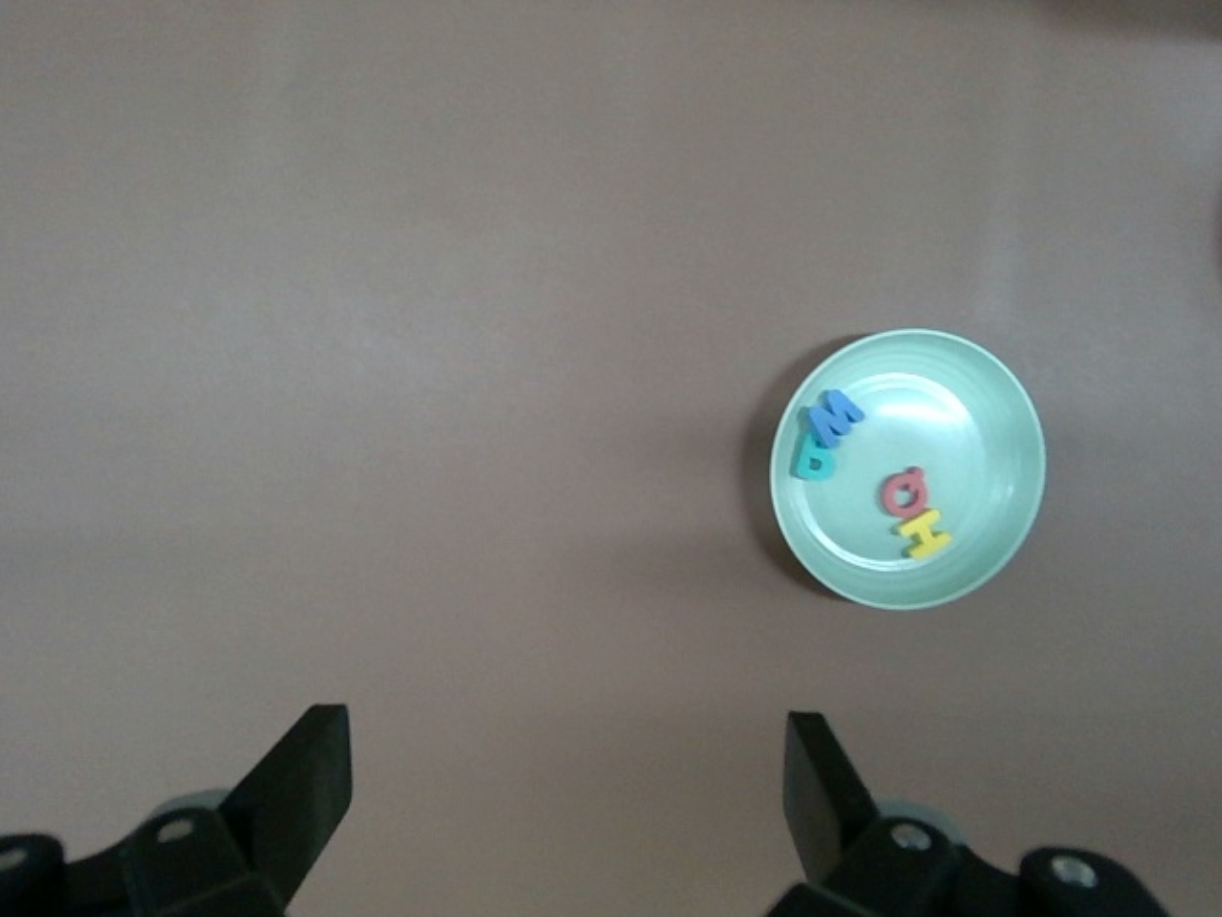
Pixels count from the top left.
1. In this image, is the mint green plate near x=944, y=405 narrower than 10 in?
yes
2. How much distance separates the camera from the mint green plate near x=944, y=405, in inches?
21.3 in
